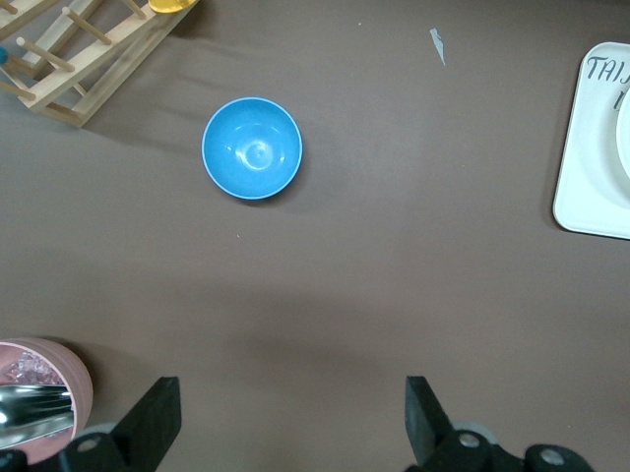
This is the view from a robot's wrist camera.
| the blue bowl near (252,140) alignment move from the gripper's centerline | Left 8.4 centimeters, then up 17.1 centimeters. |
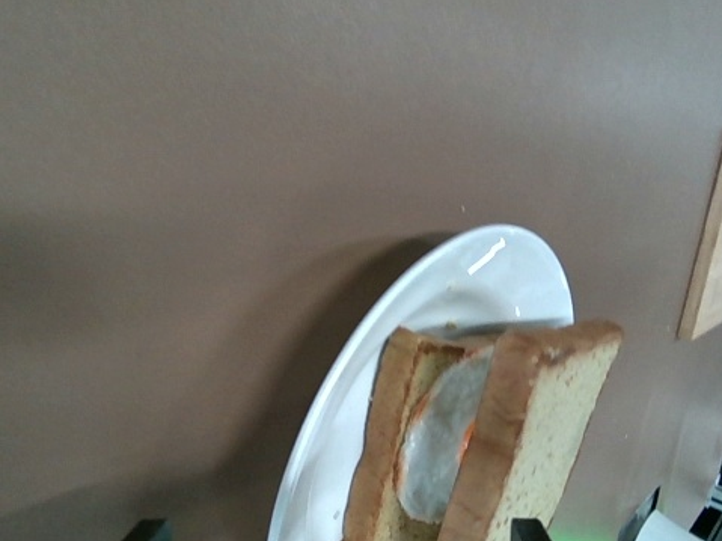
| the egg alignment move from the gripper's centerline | Right 3.6 centimeters, then up 1.1 centimeters. |
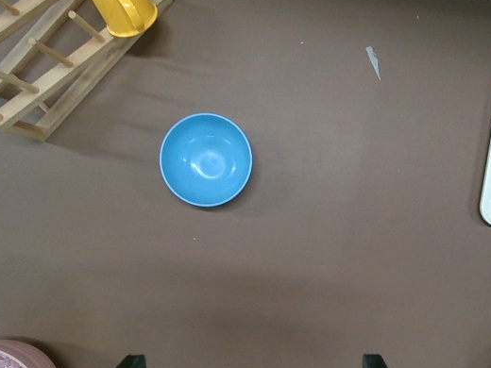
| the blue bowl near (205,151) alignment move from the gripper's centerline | Left 10.3 centimeters, then up 13.9 centimeters. |
